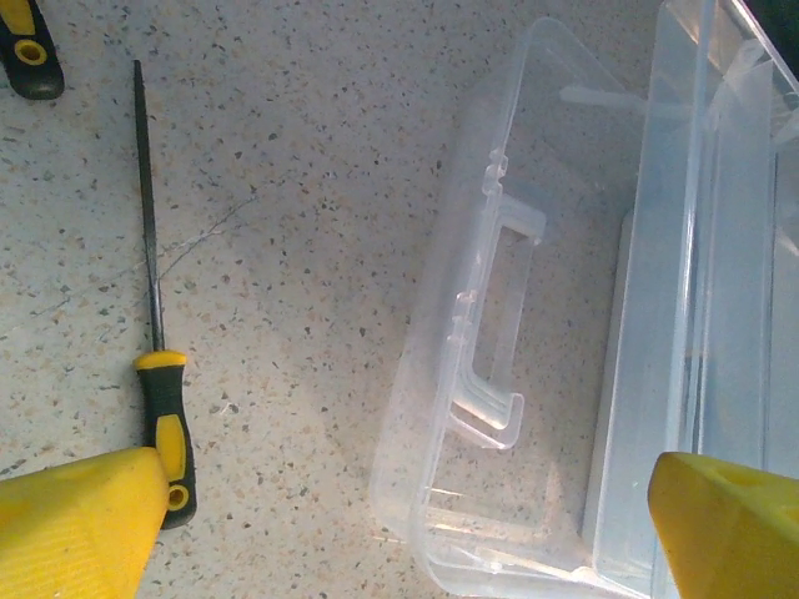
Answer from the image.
[request] Of the two ends of the x-interval covering the moulded carrying handle seen at x=487, y=411 and the dark metal shaft seen at x=142, y=136, which, left or right, is set by the dark metal shaft seen at x=142, y=136?
[reply] left
[request] If paper is unrolled rightward across the image from beyond both, which of the dark metal shaft seen at x=142, y=136 or the moulded carrying handle seen at x=487, y=411 vanishes under it second?
[reply] the moulded carrying handle
[request] If the picture stays fixed, which way must the frame move to put the screwdriver seen at x=159, y=368 in the centre, right or left?
[reply] left
[request] In a y-up frame laid over the photo, is the y component of the offset vector from the screwdriver seen at x=159, y=368 toward the dark metal shaft seen at x=142, y=136 positive or negative?
[reply] positive
